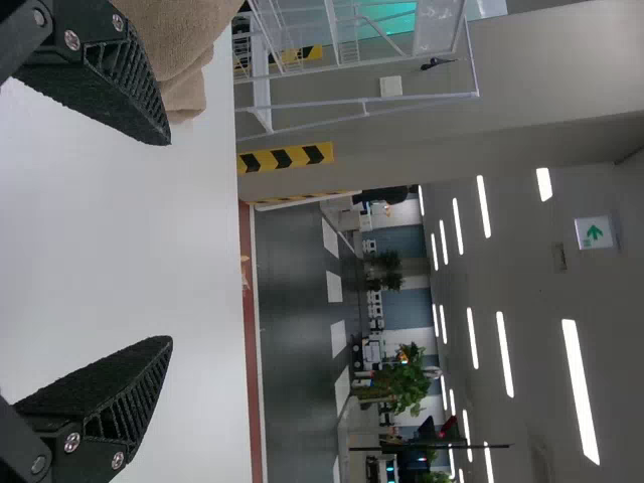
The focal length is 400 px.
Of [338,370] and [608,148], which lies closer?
[608,148]

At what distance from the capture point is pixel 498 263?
6.05 meters

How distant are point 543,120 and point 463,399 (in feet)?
30.74

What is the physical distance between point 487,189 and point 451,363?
17.440ft

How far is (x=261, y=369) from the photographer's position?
10.242 feet

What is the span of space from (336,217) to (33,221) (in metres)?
8.10

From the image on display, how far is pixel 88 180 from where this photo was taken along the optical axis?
330mm

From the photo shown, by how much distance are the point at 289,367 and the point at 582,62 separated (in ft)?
11.07

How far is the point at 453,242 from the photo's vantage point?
29.859 ft

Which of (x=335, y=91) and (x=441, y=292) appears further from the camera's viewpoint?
(x=441, y=292)

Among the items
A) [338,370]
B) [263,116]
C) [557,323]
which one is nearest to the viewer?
[263,116]

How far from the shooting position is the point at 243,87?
7.706ft

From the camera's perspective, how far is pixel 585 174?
3.21 metres

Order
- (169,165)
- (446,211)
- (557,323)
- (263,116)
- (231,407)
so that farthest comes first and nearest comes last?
(446,211) → (557,323) → (263,116) → (231,407) → (169,165)

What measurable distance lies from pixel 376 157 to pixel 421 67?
0.55 m

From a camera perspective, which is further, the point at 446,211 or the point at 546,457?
the point at 446,211

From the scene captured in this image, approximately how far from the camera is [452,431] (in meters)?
6.10

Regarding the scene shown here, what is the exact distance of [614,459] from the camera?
3.26m

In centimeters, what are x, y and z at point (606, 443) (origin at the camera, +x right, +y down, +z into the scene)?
(237.7, 174.2, 334.3)

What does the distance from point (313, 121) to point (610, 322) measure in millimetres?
2785

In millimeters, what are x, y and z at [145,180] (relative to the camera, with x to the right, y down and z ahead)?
(-188, -61, 411)

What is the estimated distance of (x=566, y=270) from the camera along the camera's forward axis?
3750mm

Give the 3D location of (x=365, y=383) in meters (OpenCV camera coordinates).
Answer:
(0.899, 3.333, 9.087)
